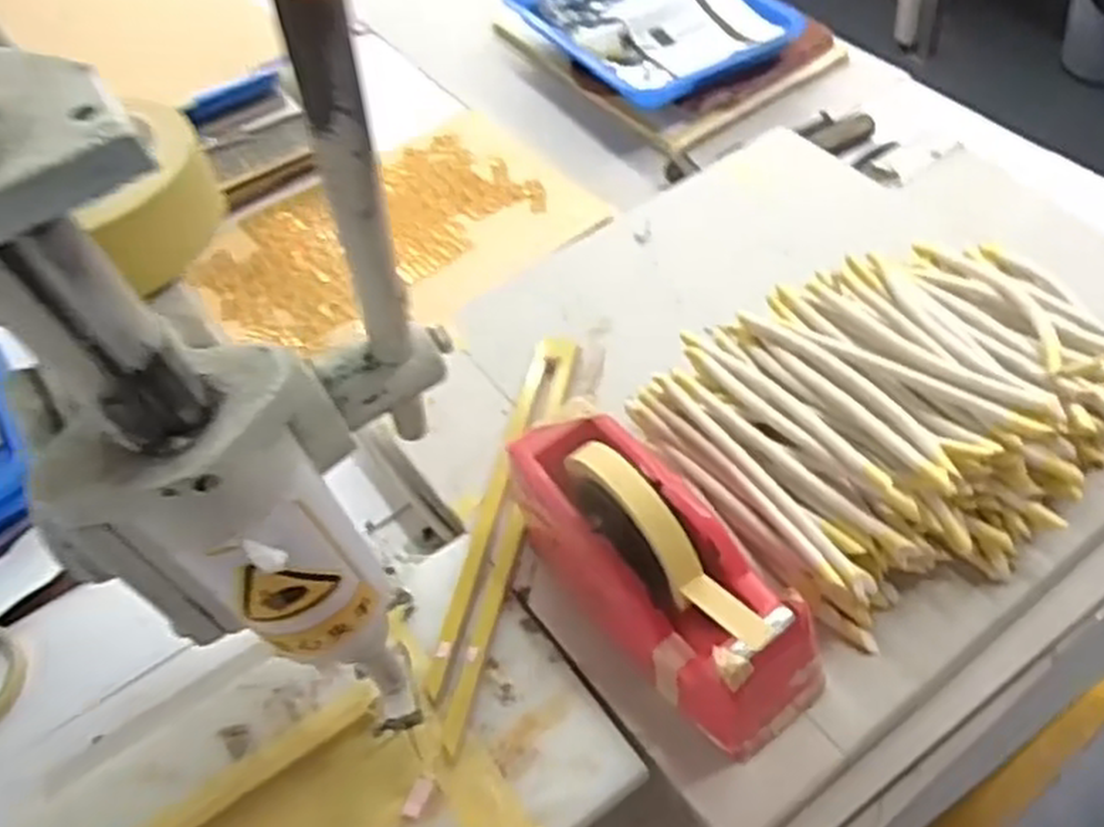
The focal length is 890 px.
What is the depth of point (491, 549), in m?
0.580
